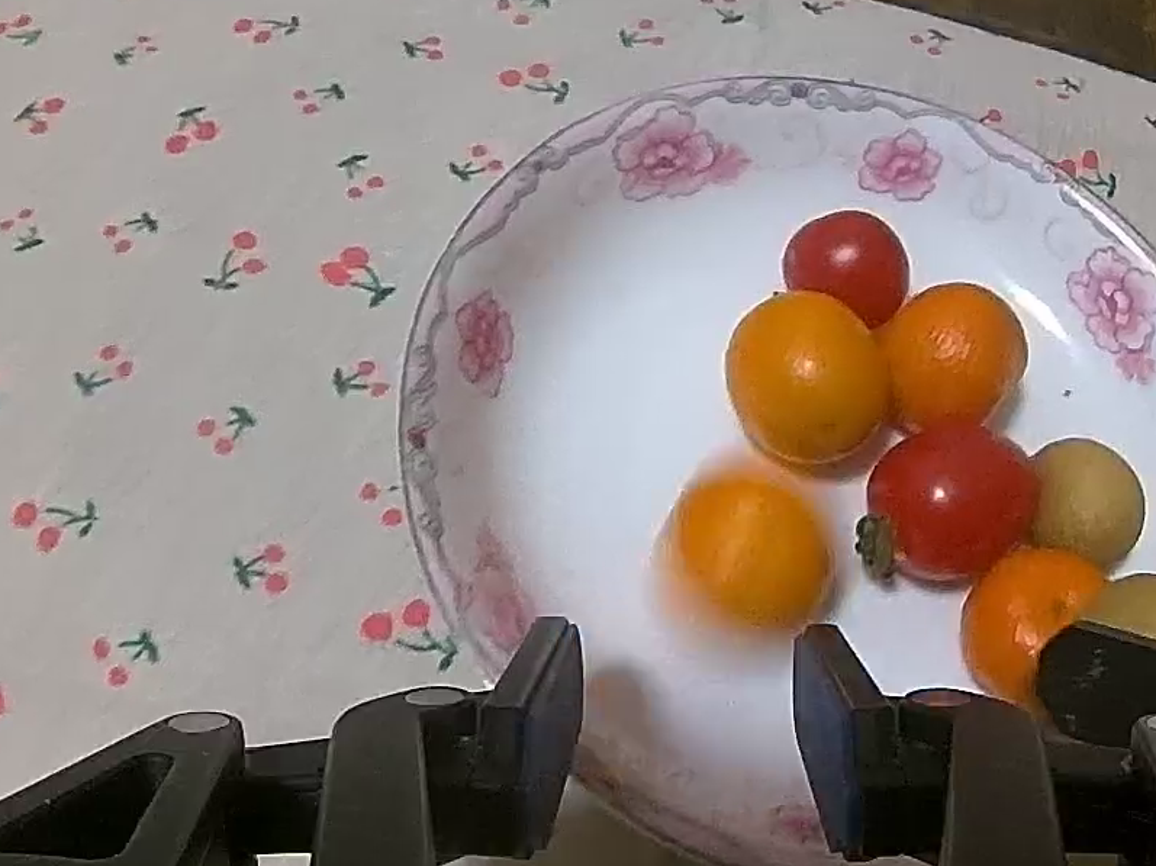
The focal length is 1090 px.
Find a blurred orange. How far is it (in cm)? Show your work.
Pixel: (749, 551)
Edges: (663, 550), (831, 550)
Size in the image = 831 − 663 = 168 px
True size ≈ 3.1 cm
Depth = focal length × true size ÷ size in the image = 1090 × 3.1 ÷ 168 = 20.1 cm
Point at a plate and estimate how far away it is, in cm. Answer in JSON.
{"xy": [466, 350], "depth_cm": 21.1}
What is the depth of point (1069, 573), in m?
0.202
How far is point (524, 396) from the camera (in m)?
0.222
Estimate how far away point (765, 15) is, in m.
0.305
